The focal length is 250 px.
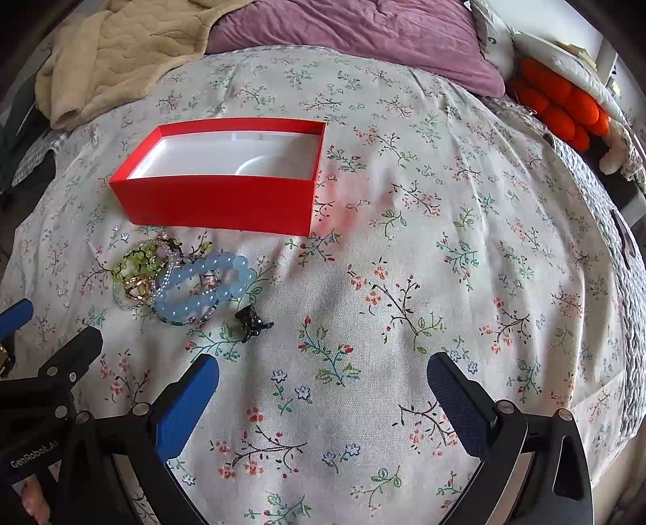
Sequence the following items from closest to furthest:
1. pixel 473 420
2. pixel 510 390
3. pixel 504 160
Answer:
pixel 473 420
pixel 510 390
pixel 504 160

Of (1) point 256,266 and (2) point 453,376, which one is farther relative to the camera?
(1) point 256,266

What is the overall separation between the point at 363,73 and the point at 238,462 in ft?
1.700

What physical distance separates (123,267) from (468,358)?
0.943 feet

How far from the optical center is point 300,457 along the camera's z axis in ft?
0.416

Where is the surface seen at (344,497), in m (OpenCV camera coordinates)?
(0.013, 0.134, 0.114)

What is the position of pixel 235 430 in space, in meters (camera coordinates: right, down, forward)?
(-0.056, 0.092, 0.129)

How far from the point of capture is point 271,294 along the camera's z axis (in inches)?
6.91

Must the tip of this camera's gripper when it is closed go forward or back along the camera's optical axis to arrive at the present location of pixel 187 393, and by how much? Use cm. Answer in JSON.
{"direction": "back", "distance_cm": 5.5}

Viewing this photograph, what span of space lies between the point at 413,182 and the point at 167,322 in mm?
265

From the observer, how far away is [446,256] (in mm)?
200

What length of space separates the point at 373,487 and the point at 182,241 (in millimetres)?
236

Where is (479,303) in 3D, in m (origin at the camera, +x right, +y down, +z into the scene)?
(0.134, 0.016, 0.184)

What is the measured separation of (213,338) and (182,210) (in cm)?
10.7

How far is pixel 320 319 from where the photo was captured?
0.170 m

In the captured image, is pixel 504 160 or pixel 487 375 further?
pixel 504 160

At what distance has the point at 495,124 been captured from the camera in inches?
12.02

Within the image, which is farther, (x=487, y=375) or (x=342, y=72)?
(x=342, y=72)

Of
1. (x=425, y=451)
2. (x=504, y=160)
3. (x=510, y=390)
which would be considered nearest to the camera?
(x=425, y=451)

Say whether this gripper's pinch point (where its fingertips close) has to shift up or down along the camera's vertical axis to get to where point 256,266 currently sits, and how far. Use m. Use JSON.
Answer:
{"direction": "up", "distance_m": 0.050}

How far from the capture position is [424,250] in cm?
19.9

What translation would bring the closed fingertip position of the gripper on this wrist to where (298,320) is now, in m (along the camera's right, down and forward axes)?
(-0.019, -0.012, 0.041)

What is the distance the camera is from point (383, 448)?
12.9cm

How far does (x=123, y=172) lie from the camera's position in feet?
0.497

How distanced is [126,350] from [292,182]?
0.175 m

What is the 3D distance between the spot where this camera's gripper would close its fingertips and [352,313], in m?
0.048

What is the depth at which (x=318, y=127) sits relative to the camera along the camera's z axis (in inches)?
7.64
